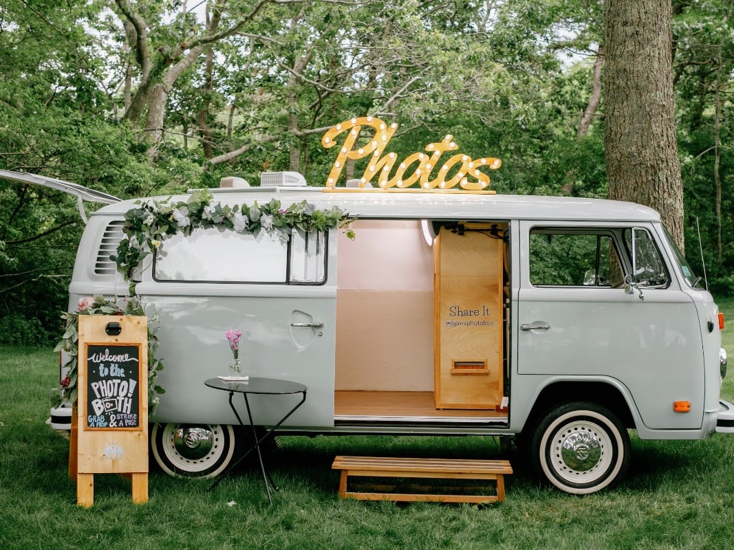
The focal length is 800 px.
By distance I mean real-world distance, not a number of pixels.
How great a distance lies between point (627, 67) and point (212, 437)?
18.6 feet

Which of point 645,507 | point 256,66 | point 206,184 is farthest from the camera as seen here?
point 256,66

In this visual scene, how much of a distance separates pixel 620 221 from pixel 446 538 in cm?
271

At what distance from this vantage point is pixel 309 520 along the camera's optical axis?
5.46 meters

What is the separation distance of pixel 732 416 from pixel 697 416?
0.34m

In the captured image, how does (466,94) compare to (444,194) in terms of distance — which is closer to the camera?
(444,194)

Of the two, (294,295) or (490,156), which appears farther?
(490,156)

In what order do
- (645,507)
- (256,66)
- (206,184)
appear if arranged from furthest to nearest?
(256,66) → (206,184) → (645,507)

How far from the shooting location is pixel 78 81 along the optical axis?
14.9 m

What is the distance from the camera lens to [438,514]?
18.4 feet

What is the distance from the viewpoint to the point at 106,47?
18.7 meters

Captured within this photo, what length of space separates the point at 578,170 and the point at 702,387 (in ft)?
52.4

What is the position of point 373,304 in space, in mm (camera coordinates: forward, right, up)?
(7875, 68, -289)

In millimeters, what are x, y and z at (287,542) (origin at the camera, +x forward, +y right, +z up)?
(5054, -501, -1699)

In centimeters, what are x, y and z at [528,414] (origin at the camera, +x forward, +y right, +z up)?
(601, 122, -105)

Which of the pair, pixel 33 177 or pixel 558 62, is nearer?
pixel 33 177

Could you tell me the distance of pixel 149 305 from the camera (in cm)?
600

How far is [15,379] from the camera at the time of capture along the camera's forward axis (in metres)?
11.6

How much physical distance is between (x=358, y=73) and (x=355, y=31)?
1.15 metres

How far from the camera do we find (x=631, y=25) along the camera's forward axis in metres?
8.33

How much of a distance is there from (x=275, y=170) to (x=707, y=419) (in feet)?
60.4

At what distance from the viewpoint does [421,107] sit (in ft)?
52.7

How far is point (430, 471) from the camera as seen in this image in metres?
5.86
